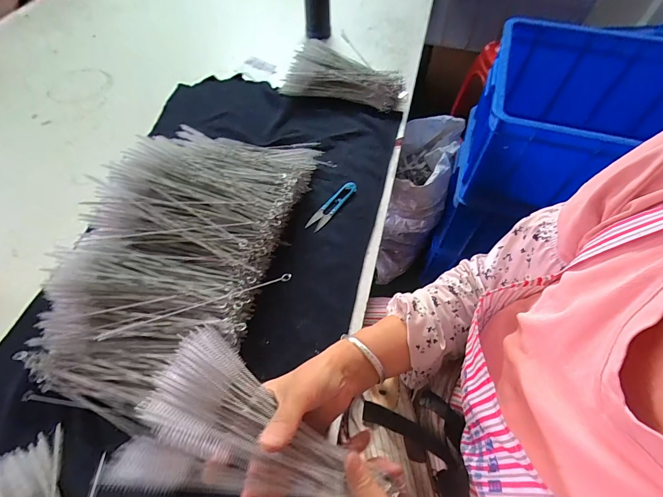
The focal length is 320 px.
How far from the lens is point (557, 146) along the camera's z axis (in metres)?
0.597

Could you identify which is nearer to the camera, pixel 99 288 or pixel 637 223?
pixel 637 223

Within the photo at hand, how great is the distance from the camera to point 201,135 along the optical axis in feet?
1.913

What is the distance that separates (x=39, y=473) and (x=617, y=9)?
1961 millimetres

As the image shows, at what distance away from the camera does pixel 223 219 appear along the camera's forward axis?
0.436 m

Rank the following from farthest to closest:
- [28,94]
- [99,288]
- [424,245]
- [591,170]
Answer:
[424,245]
[28,94]
[591,170]
[99,288]

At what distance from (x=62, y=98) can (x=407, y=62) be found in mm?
847

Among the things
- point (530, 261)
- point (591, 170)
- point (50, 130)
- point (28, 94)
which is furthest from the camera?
point (28, 94)

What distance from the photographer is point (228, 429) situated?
26.3 centimetres

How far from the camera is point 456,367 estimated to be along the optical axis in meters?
0.392

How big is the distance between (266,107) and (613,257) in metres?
0.674

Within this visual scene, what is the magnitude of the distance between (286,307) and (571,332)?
333 millimetres

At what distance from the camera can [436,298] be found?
0.360 m

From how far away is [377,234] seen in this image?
52.4cm

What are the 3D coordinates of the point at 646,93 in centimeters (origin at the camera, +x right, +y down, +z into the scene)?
(80.7, -39.6, 83.1)

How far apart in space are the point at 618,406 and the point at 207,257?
0.407 metres

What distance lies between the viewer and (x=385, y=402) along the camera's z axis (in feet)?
1.366

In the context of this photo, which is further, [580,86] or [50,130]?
[580,86]

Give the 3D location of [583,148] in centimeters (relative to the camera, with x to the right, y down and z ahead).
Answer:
(45.4, -18.0, 58.5)

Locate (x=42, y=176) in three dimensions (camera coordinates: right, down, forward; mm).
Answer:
(-563, -139, 631)

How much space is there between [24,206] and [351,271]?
61.1 centimetres

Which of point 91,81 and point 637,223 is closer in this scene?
point 637,223

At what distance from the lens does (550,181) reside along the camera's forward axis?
667 mm
